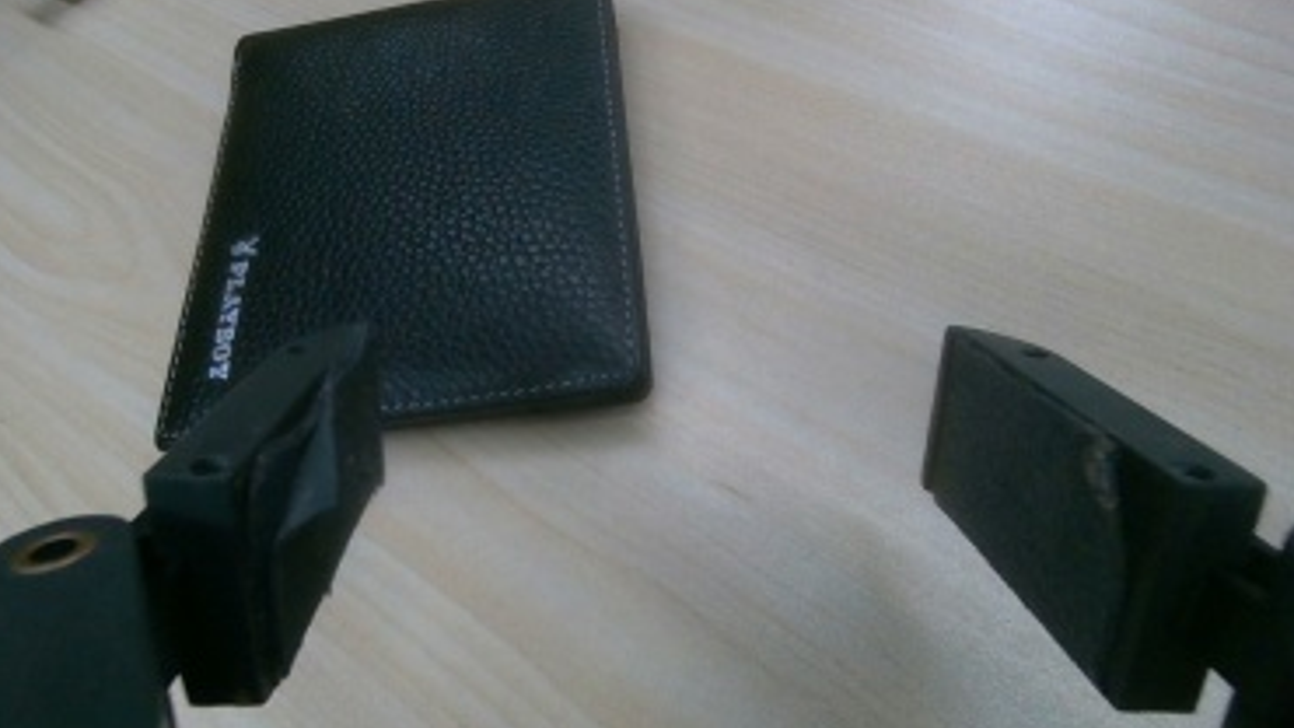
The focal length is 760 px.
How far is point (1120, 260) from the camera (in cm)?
14.8
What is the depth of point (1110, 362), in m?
0.139
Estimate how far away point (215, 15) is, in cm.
23.1
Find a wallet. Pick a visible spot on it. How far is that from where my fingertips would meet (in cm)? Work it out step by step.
Where the fingertips would meet: at (642, 359), depth ≈ 11.2 cm
Wallet: at (421, 211), depth ≈ 16.1 cm
Ahead = object depth − fingertip depth = 16.1 − 11.2 = 4.9 cm
Right of the fingertips ≈ -4.3 cm
Down from the fingertips ≈ -2.8 cm
Straight-line distance = √(ahead² + right² + down²) = √(4.9² + (-4.3)² + (-2.8)²) = 7.1 cm
